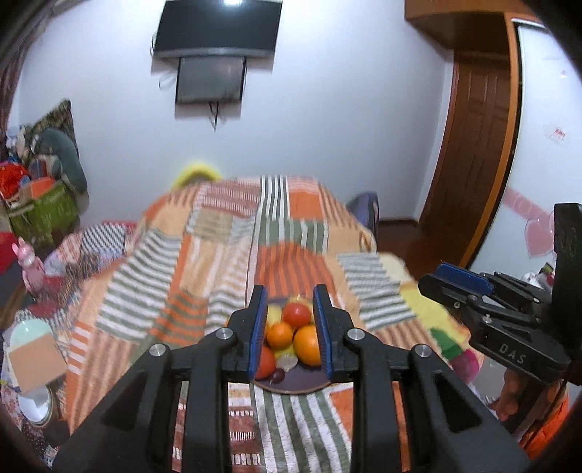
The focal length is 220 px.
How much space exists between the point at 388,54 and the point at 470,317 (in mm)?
1925

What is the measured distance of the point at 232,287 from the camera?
1.345 ft

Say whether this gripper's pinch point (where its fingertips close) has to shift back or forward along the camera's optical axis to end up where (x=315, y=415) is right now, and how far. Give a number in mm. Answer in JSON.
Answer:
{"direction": "forward", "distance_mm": 88}

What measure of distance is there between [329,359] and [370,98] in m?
1.774

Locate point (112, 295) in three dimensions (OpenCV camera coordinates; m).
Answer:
(-0.328, 0.112, 0.299)

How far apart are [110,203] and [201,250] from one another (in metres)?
1.248

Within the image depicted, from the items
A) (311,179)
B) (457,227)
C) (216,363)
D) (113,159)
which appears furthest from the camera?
(457,227)

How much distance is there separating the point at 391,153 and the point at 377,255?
1475 mm

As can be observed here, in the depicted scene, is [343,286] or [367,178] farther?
[367,178]

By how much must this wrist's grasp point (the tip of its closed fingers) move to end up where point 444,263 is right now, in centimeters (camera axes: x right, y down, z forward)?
(13.7, -0.8, 3.6)

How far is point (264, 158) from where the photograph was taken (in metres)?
1.406

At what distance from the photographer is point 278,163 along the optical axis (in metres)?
1.455

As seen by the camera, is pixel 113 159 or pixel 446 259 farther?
pixel 446 259

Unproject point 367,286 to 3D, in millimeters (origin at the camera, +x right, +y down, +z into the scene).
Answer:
(167, 115, 467)

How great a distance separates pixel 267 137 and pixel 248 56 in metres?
0.560

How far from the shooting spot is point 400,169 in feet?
5.923

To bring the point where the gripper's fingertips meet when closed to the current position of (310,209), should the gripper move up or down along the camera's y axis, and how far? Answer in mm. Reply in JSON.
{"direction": "up", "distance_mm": 119}

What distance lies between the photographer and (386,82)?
4.334 ft

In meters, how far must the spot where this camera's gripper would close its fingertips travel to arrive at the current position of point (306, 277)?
0.348

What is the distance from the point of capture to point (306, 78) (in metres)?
1.182

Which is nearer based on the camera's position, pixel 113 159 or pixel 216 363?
pixel 216 363

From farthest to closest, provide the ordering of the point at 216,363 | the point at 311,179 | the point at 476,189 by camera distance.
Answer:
the point at 476,189
the point at 311,179
the point at 216,363

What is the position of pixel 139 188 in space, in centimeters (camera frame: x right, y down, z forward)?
(-100.8, -30.6, 120.2)

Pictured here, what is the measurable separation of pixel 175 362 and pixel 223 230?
537 mm

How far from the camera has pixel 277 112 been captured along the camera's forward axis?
4.144 feet

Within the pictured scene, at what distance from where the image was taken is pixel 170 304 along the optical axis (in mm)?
333

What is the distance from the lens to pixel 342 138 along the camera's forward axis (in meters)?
1.489
